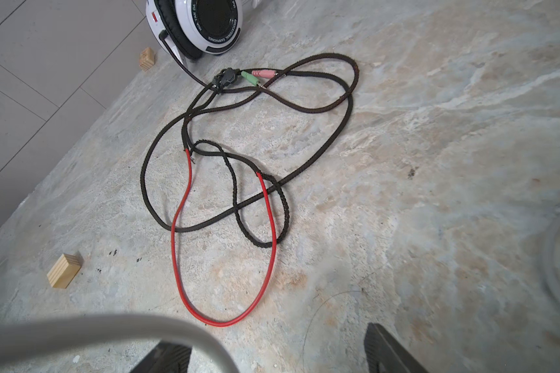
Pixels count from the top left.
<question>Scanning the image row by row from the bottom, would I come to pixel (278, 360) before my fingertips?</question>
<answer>Yes</answer>
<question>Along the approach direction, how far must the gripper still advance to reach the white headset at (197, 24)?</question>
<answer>333 millimetres</answer>
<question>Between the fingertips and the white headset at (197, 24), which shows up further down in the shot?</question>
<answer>The fingertips</answer>
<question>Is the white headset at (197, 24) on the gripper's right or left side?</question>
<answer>Left</answer>
